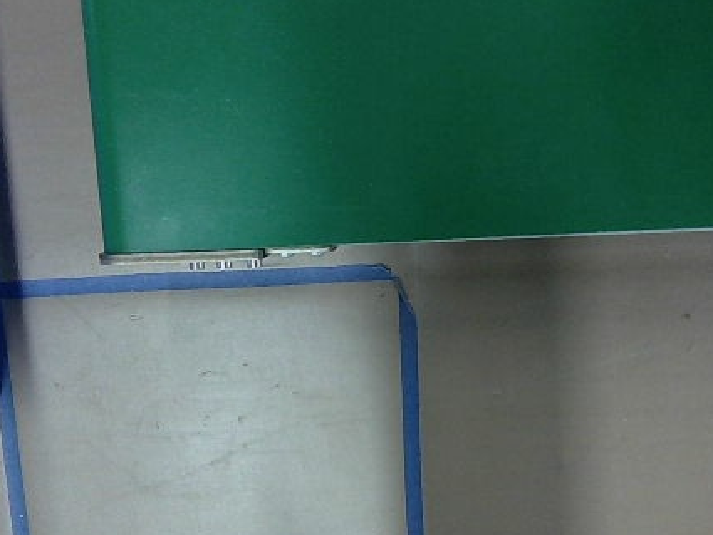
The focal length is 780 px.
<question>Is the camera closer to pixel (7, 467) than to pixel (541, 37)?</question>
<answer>No</answer>
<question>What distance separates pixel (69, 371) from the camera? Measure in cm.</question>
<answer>45.7</answer>
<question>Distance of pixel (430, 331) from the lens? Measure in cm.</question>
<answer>45.0</answer>
